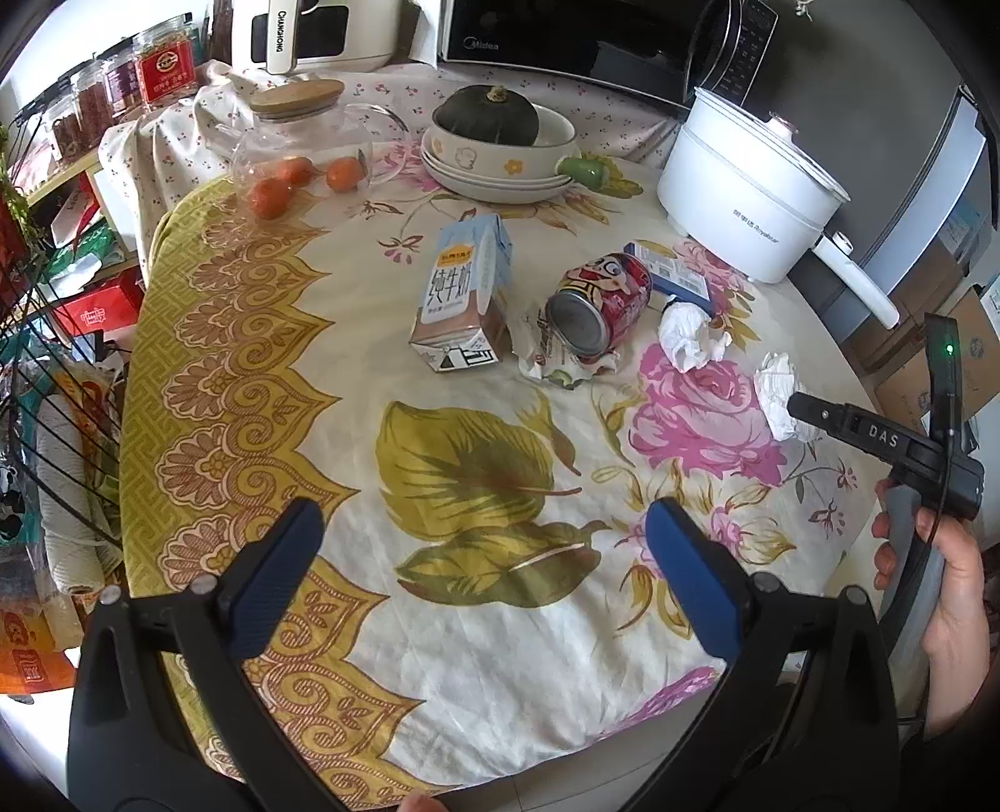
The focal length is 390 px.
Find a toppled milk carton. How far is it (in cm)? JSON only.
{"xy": [460, 328], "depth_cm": 21.0}
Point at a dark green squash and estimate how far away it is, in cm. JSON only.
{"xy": [494, 113], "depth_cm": 28.4}
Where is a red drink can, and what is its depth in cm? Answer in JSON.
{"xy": [599, 300], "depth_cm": 23.2}
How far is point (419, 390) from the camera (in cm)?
23.7
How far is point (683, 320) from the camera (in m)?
0.264
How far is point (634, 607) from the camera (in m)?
0.186
